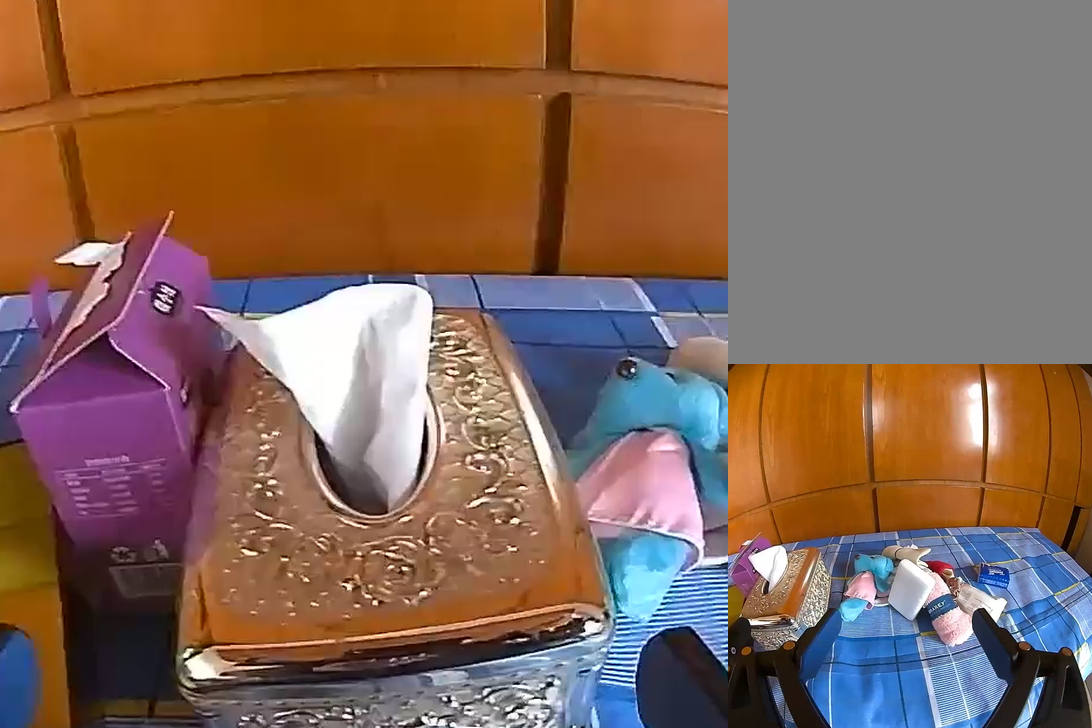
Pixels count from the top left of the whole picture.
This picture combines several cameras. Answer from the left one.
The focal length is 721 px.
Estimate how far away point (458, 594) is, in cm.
17.8
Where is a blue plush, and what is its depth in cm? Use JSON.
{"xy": [665, 421], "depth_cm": 32.0}
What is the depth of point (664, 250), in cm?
56.9
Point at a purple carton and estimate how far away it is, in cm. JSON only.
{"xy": [116, 409], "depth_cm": 23.4}
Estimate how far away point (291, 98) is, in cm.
50.3
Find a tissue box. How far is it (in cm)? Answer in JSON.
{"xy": [396, 549], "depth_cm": 19.1}
